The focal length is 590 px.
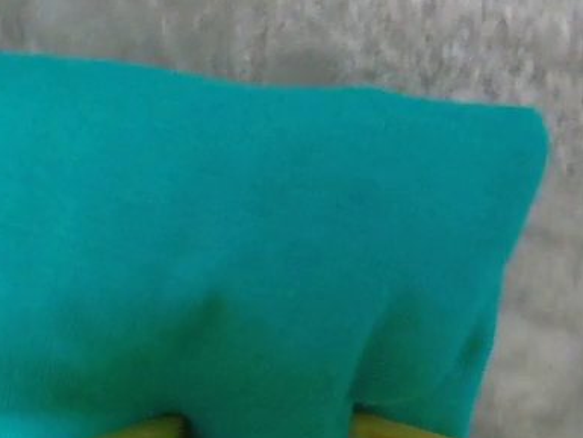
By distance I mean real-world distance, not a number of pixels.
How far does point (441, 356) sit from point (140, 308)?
4.1 cm

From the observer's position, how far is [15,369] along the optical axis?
80 millimetres

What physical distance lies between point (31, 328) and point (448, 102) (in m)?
0.06

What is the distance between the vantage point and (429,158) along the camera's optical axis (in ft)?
0.26

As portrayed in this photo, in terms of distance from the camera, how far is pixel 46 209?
76 mm

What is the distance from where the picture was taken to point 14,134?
7.6 cm

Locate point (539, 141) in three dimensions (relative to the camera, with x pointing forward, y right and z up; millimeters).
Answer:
(81, 33, 10)

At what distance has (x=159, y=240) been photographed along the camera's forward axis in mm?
77

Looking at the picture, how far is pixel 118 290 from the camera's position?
0.08m

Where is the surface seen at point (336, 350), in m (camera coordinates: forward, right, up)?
(0.078, 0.006, -0.017)

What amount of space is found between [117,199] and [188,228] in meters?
0.01

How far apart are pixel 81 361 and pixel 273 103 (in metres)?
0.04

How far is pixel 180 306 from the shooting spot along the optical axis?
0.256 feet

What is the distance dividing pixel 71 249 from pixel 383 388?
0.152 ft

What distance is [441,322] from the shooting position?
0.263 feet

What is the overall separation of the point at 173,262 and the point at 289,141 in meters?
0.02

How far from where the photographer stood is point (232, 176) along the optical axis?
77mm

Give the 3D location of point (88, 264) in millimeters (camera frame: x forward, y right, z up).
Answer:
(77, -27, -6)
